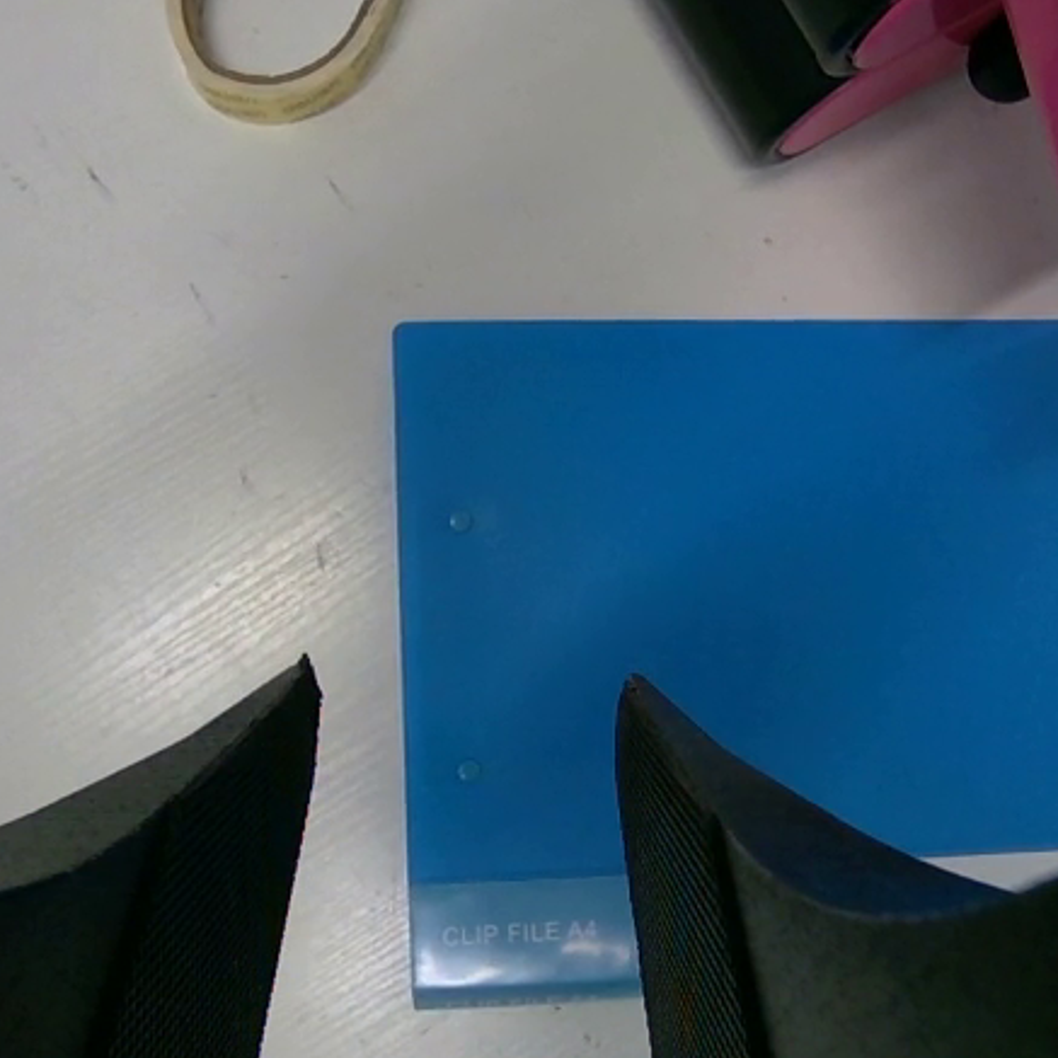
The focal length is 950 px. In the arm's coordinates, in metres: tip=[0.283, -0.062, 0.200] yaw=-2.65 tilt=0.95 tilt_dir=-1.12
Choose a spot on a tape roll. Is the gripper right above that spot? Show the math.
Tape roll: pixel (284, 39)
Where the gripper would land: (458, 664)
Gap right in the image ~ -0.068 m
Gap up in the image ~ 0.229 m
Image right, in the arm's axes = (cos(yaw), sin(yaw)) = (cos(-2.65), sin(-2.65)) = (-0.882, -0.472)
Image up, in the arm's axes = (-sin(yaw), cos(yaw)) = (0.472, -0.882)
Move = gap right * image right + gap up * image up = -0.068 * (-0.882, -0.472) + 0.229 * (0.472, -0.882) = (0.168, -0.170) m
Target = tip + move = (0.283, -0.062) + (0.168, -0.170) = (0.451, -0.232) m
Length of the move = sqrt(0.168**2 + (-0.170)**2) = 0.239 m
Lined up (within 0.02 m)? 0.239 >= 0.02, so no
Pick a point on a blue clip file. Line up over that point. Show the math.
Blue clip file: pixel (792, 596)
Where the gripper would land: (458, 664)
Gap right in the image ~ 0.122 m
Gap up in the image ~ 0.026 m
Image right, in the arm's axes = (cos(yaw), sin(yaw)) = (cos(-2.65), sin(-2.65)) = (-0.882, -0.472)
Image up, in the arm's axes = (-sin(yaw), cos(yaw)) = (0.472, -0.882)
Move = gap right * image right + gap up * image up = 0.122 * (-0.882, -0.472) + 0.026 * (0.472, -0.882) = (-0.095, -0.081) m
Target = tip + move = (0.283, -0.062) + (-0.095, -0.081) = (0.188, -0.143) m
Length of the move = sqrt((-0.095)**2 + (-0.081)**2) = 0.125 m
Lined up before moving (within 0.02 m)? 0.125 >= 0.02, so no
